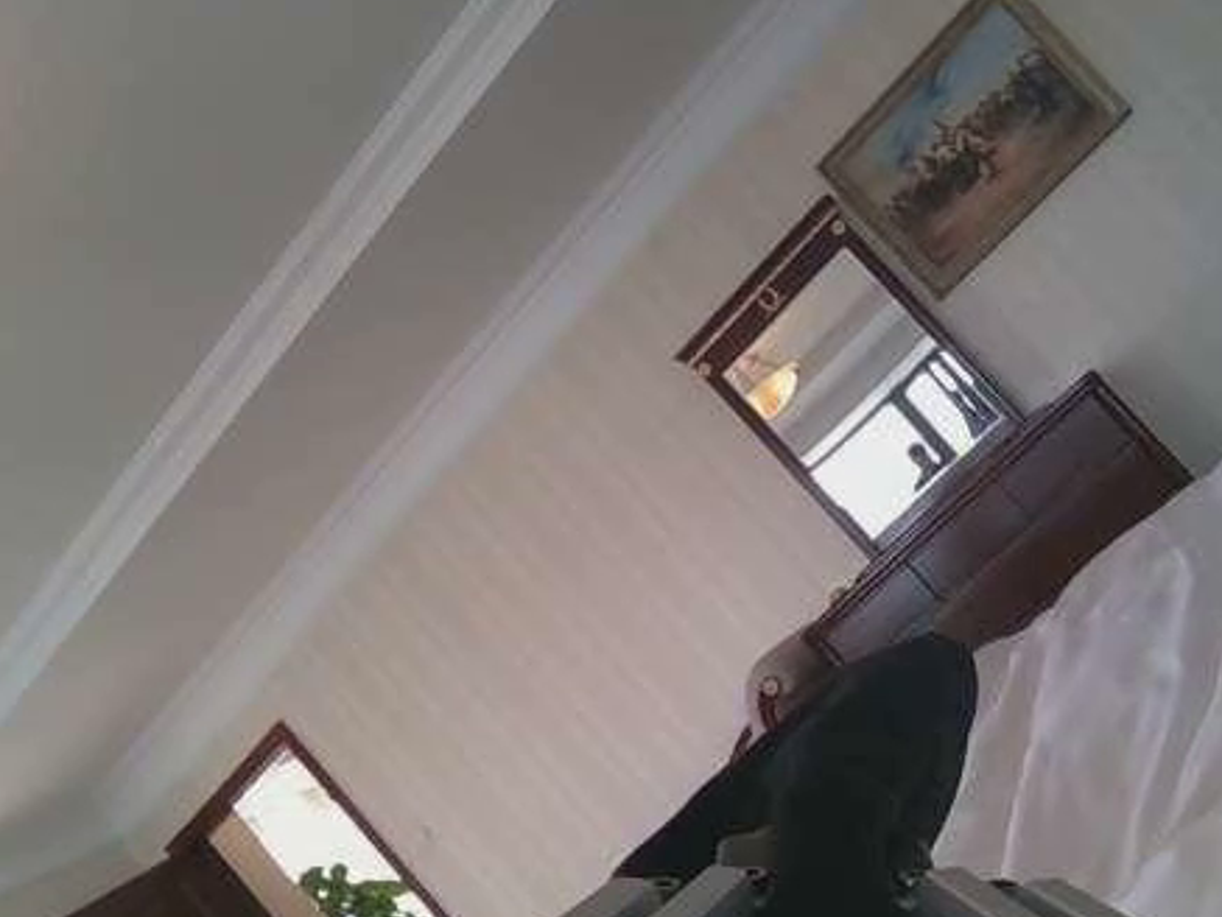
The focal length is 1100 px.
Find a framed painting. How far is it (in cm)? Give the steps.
Position in the image: (996, 110)
Edge pixels: (873, 233), (1067, 39)
Size in pixels = √((1067 - 873)² + (233 - 39)²) = 274 px
Actual size ≈ 80.5 cm
Distance from the camera = focal length × actual size / size in pixels = 1100 × 80.5 / 274 = 323.2 cm
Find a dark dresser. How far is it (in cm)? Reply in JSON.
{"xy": [1030, 513], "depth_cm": 313.2}
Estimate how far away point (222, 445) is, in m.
3.248
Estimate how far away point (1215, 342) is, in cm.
335.2
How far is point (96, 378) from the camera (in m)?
2.825
